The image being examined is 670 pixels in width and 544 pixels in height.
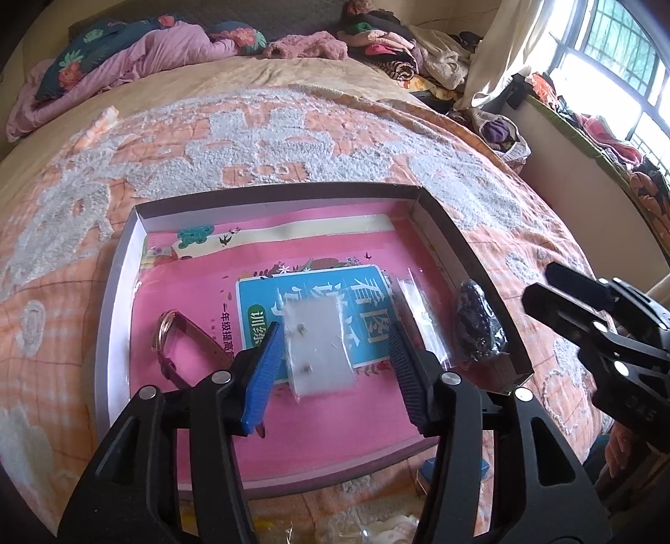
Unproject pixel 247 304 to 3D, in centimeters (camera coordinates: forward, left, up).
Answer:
(18.3, 6.5, -2.8)

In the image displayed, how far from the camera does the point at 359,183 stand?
24.9 cm

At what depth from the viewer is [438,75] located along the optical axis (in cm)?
114.5

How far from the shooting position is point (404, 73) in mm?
1125

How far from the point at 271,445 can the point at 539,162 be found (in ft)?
6.159

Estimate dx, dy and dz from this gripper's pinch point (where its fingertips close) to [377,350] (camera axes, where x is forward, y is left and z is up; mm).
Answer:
(51, -32, -27)

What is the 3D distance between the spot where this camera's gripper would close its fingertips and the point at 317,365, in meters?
0.037

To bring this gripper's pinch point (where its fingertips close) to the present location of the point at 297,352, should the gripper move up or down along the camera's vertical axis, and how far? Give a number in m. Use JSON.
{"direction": "down", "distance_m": 0.020}

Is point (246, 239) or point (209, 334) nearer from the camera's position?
point (209, 334)

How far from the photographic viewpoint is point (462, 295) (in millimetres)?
196

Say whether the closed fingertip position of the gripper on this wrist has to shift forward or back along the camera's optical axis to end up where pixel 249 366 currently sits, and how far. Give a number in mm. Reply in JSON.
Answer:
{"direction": "back", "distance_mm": 47}

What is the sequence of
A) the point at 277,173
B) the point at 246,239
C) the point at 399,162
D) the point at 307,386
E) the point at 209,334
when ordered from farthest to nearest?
the point at 399,162 → the point at 277,173 → the point at 246,239 → the point at 209,334 → the point at 307,386

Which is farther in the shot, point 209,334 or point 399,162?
point 399,162

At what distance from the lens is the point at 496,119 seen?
3.698 feet

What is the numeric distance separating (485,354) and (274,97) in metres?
0.597

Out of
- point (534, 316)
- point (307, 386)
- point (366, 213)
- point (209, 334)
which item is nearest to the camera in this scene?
point (534, 316)

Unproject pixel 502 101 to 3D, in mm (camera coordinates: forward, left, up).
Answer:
(1229, -1167, 1144)

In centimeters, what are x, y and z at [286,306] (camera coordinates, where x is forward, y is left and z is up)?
(17.8, 3.4, -2.8)

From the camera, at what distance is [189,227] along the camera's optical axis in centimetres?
21.7

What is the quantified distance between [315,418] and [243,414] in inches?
3.92

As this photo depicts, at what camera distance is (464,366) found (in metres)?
0.177

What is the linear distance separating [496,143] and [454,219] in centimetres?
126.1

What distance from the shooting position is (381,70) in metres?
1.127

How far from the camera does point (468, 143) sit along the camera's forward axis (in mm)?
504

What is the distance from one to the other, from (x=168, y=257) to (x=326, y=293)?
5.68 inches

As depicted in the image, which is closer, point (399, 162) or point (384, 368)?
point (384, 368)

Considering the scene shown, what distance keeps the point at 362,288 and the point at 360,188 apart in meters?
0.105
